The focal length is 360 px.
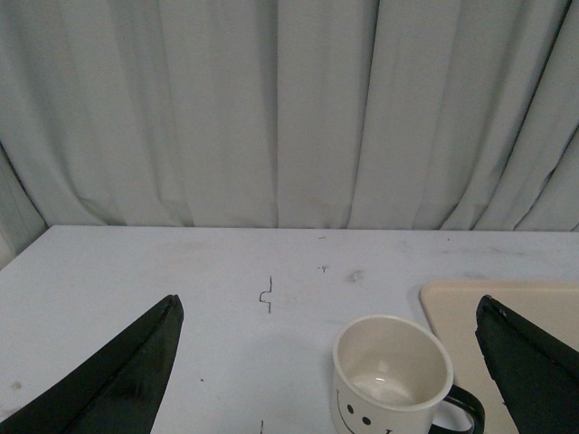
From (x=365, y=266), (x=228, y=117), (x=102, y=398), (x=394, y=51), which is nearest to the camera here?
(x=102, y=398)

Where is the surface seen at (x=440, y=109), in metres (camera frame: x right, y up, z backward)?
(0.202, 0.150, -0.480)

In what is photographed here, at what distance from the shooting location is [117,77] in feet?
1.502

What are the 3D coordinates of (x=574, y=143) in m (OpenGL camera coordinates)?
(0.404, 0.112, -0.506)

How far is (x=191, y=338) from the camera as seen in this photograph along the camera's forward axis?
1.369ft

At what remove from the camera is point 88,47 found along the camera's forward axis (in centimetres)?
43.8

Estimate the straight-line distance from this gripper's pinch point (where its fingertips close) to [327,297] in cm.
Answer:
38.6

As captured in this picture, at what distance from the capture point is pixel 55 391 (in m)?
0.065

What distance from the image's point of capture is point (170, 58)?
44.4cm

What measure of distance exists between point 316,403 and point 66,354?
28.0 centimetres

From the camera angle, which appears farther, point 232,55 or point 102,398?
point 232,55

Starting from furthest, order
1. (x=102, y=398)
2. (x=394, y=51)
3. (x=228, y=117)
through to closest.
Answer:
(x=228, y=117) > (x=394, y=51) > (x=102, y=398)

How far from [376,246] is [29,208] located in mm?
568

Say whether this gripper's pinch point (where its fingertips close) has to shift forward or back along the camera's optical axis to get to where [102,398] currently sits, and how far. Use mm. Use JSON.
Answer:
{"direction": "back", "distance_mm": 37}

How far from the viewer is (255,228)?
61.9 cm

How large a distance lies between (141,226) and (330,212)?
32.5 centimetres

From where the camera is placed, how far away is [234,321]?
1.442 feet

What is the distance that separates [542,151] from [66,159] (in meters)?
0.698

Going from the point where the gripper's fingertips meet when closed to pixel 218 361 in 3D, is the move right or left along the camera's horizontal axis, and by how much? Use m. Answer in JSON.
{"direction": "left", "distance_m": 0.086}

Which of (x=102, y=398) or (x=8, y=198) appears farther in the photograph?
(x=8, y=198)

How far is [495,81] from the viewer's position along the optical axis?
1.523 feet

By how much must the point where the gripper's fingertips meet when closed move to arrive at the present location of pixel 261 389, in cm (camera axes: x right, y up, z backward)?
(-3.7, -14.7, -26.0)

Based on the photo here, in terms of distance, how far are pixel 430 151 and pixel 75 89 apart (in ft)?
1.612

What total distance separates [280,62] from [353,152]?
157mm

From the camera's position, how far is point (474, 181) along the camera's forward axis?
0.546 meters

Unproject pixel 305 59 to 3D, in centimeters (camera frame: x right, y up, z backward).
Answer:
(2.0, 20.0, -44.0)
